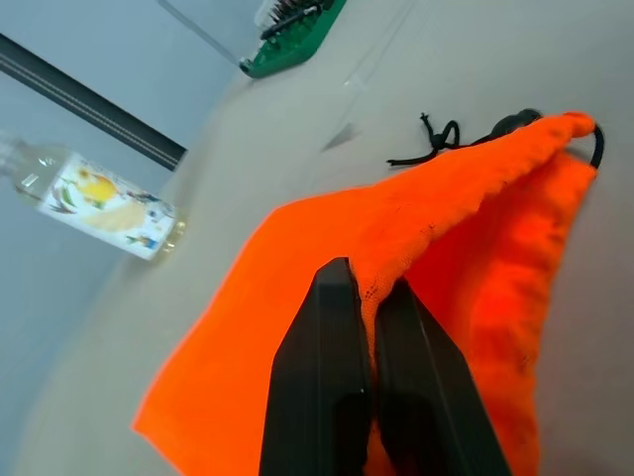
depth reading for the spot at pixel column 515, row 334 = 10 cm
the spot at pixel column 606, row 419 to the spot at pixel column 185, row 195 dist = 46 cm
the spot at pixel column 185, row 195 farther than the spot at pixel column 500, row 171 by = 37 cm
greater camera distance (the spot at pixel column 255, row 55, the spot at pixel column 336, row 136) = the spot at pixel column 255, row 55
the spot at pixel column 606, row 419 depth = 9 cm
